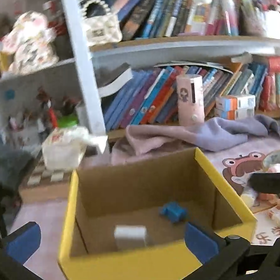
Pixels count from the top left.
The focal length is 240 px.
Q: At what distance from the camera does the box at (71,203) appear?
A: 0.335 meters.
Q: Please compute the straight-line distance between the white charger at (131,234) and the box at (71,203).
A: 0.106 meters.
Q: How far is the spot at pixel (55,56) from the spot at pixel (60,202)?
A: 0.409 meters.
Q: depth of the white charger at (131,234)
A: 0.350 meters.
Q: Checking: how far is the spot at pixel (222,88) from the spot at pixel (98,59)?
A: 0.484 meters.
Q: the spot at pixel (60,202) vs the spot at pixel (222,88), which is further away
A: The spot at pixel (222,88).
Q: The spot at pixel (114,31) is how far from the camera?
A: 0.621 meters.
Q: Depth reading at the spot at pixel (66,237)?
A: 0.261 meters.
